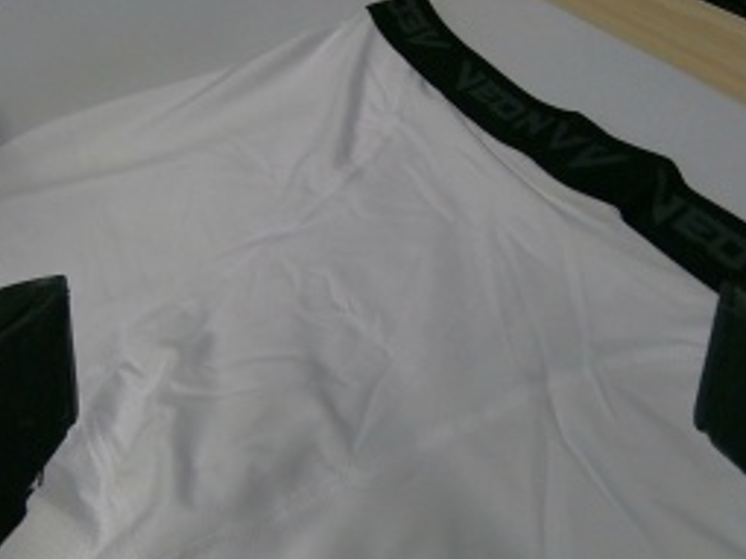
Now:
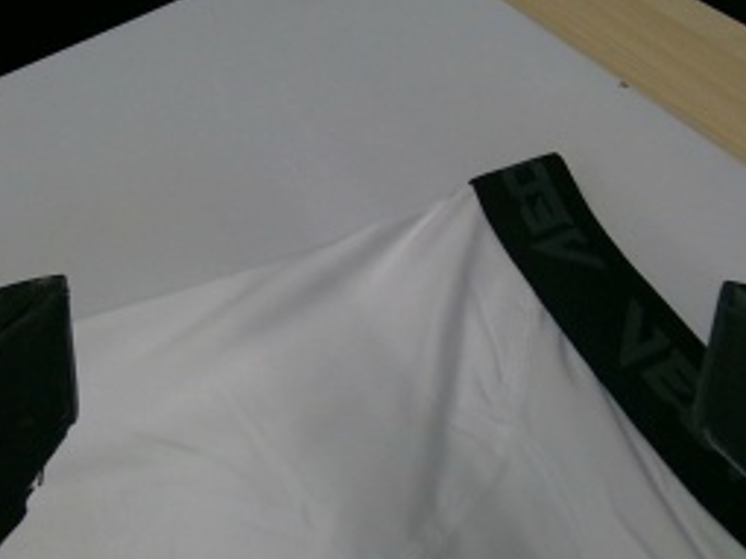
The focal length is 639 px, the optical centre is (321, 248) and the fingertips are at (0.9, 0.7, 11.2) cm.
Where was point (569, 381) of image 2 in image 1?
[428, 99]
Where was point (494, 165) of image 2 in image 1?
out of view
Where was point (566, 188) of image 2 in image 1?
[426, 9]
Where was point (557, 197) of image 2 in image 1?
[421, 14]
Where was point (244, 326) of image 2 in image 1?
[218, 98]
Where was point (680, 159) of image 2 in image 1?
out of view
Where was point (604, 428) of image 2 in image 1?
[450, 119]
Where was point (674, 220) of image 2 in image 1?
[494, 24]
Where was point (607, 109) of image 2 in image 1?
out of view
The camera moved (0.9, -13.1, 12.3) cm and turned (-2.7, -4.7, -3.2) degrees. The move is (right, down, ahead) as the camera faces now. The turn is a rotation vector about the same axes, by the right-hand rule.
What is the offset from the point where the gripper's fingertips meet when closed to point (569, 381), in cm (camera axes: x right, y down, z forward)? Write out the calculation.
In image 1: (428, 99)
Lens distortion: small
With the camera's turn undone = (428, 99) rotated by (2.7, 4.7, 3.2) degrees = (494, 72)
Parallax in y = 72 - 381 = -309 px
Pixels from centre = 72 - 248 = -176 px
Depth = (focal length * move down - pixels from centre * move ahead) / parallax = (639 * (-13.1) - (-176) * 12.3) / (-309) = (-8370.9 - (-2164.8)) / (-309) = -6206.1 / (-309) = 20.1 cm
Right of the camera = (x - centre x) * depth / focal length = (569 - 321) * 20.1 / 639 = 7.8 cm
Down from the camera = (y - centre y) * depth / focal length = (381 - 248) * 20.1 / 639 = 4.2 cm
Offset = (right, down, depth) - fingertips = (7.8, 4.2, 20.1) - (0.9, 0.7, 11.2) = (6.9, 3.5, 8.9) cm
Would the fingertips close on that exact spot? no
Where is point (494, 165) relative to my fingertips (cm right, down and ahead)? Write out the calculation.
In image 1: out of view, so can't triangulate
Depth ~ 25.9 cm
Right of the camera = (x - centre x) * depth / focal length = (494 - 321) * 25.9 / 639 = 7.0 cm
Down from the camera = (y - centre y) * depth / focal length = (165 - 248) * 25.9 / 639 = -3.4 cm
Offset = (right, down, depth) - fingertips = (7.0, -3.4, 25.9) - (0.9, 0.7, 11.2) = (6.1, -4.1, 14.7) cm
Would the fingertips close on that exact spot? no
